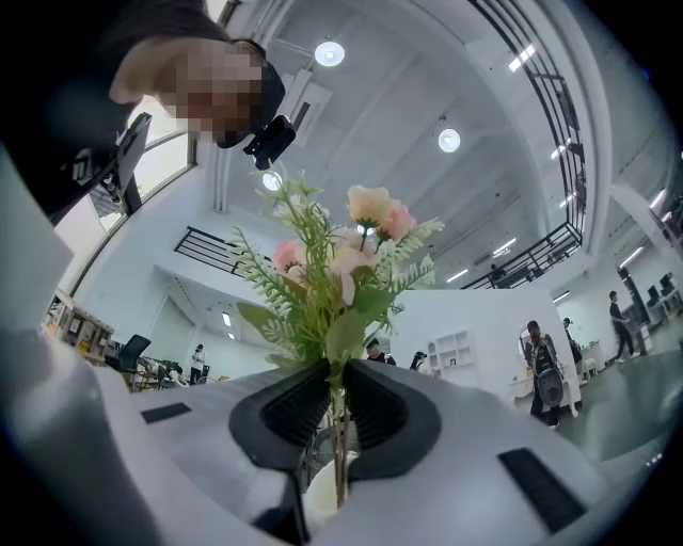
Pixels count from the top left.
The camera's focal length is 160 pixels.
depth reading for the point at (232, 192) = 11.1 ft
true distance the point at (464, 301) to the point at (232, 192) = 19.3 ft
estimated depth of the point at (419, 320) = 11.0 ft
